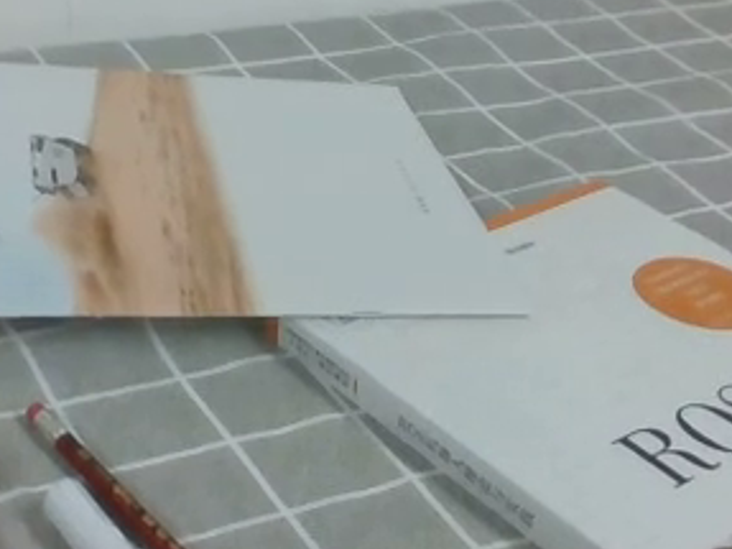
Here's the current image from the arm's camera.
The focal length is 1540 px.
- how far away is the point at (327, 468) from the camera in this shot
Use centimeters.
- ~50.9 cm.
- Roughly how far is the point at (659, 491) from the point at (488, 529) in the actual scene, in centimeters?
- ~5.5 cm.
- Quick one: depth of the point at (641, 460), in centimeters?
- ~51.0 cm.
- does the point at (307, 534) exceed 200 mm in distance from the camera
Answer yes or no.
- Yes.
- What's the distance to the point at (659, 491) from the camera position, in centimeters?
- ~49.8 cm.
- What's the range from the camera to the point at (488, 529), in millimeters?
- ~494 mm.
